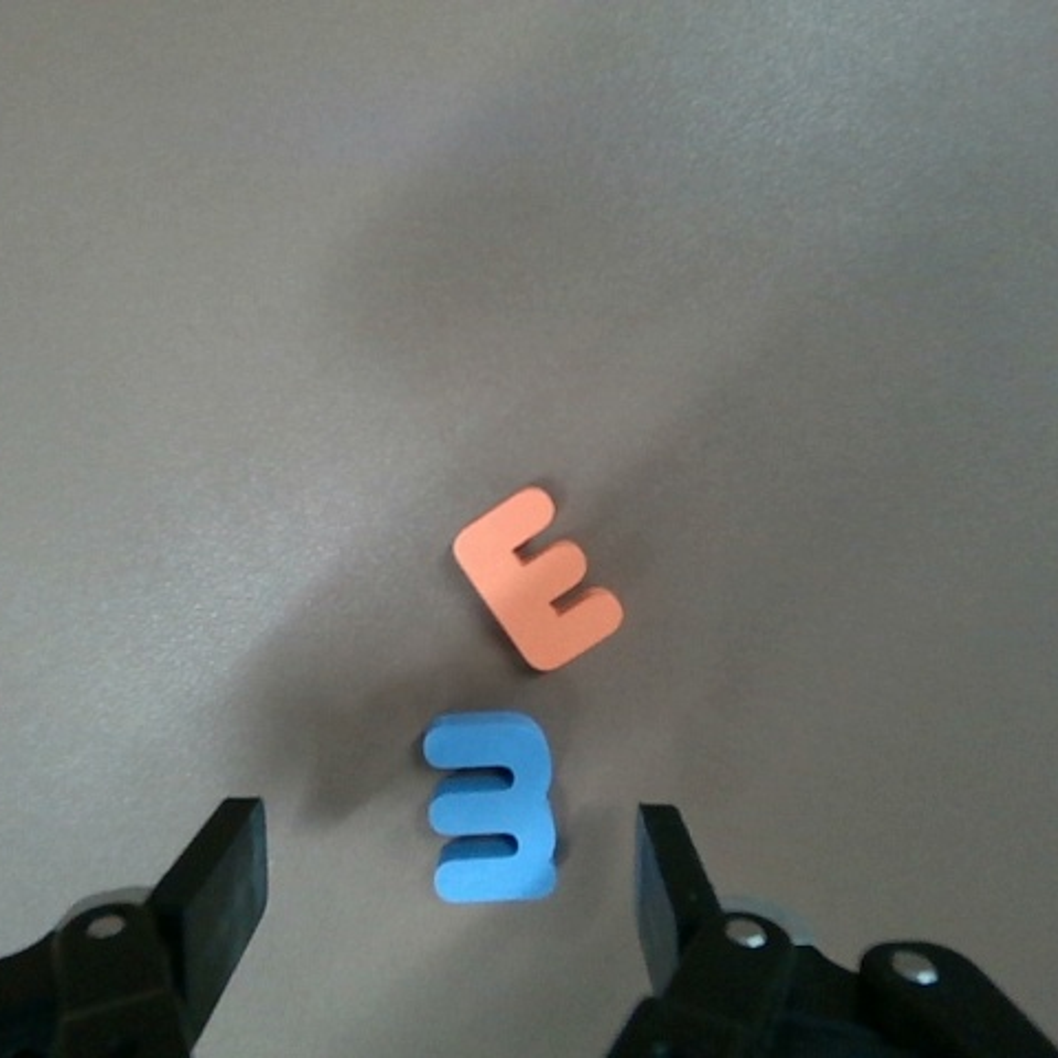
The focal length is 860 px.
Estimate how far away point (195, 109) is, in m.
0.156
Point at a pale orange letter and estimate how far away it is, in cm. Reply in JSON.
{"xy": [552, 629], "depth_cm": 16.1}
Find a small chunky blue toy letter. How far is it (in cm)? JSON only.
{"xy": [488, 805], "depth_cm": 16.7}
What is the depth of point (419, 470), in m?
0.165
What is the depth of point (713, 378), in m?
0.162
